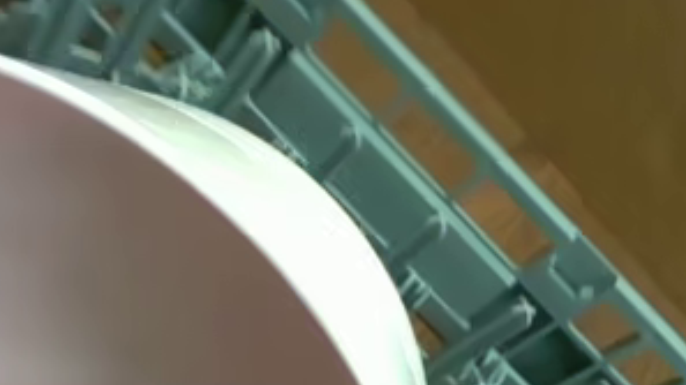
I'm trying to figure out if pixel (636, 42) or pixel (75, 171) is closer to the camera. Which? Going with pixel (75, 171).
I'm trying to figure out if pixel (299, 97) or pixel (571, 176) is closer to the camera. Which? Going with pixel (299, 97).
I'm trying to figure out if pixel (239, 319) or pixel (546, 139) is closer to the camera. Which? Going with pixel (239, 319).
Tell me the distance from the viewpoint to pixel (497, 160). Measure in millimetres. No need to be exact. The camera is 346 millimetres from pixel (497, 160).
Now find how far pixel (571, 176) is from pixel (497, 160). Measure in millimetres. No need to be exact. About 246 millimetres.
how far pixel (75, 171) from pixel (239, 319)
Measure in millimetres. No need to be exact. 34 millimetres or so.
